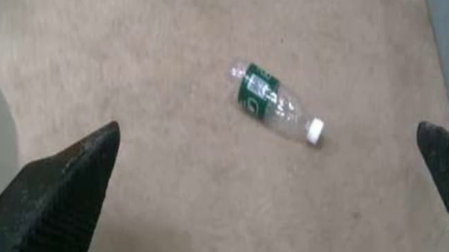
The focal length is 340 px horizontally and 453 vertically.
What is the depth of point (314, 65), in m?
0.75
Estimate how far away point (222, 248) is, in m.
0.48
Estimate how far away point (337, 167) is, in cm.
58.8
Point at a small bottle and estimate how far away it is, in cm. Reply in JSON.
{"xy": [264, 98], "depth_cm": 60.9}
